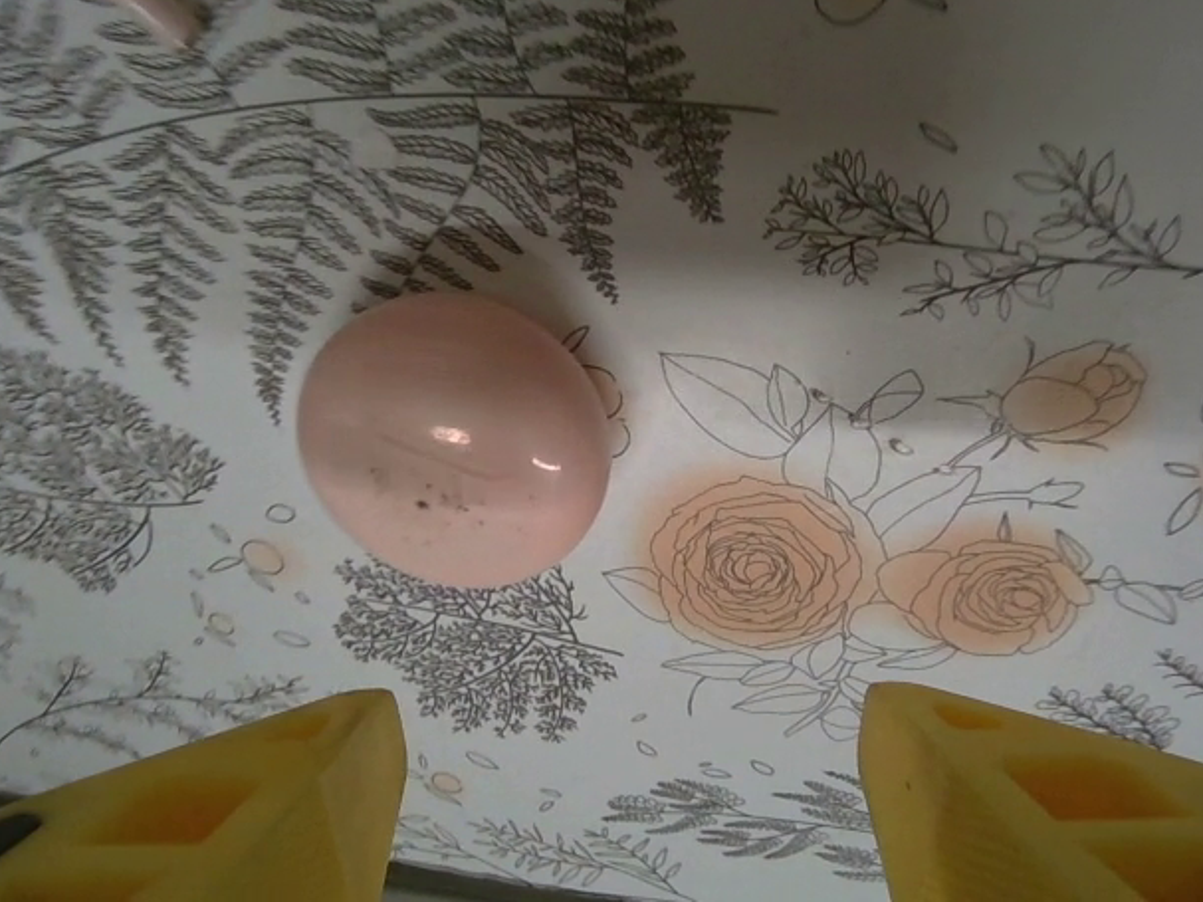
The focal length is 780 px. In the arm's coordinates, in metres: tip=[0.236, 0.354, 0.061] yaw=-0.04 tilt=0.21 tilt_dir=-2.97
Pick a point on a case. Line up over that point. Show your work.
Case: pixel (454, 439)
Where the gripper would land: (681, 508)
Error right in the picture ≈ -0.030 m
Error up in the picture ≈ 0.022 m
Picture right, in the arm's axes = (cos(yaw), sin(yaw)) = (cos(-0.04), sin(-0.04)) = (0.999, -0.040)
Picture up, in the arm's axes = (-sin(yaw), cos(yaw)) = (0.040, 0.999)
Move = error right × picture right + error up × picture up = -0.030 × (0.999, -0.040) + 0.022 × (0.040, 0.999) = (-0.029, 0.023) m
Goal = tip + move = (0.236, 0.354) + (-0.029, 0.023) = (0.207, 0.377) m
Length of the move = √((-0.029)² + 0.023²) = 0.037 m
Already lined up (within 0.02 m)? 0.037 ≥ 0.02, so no
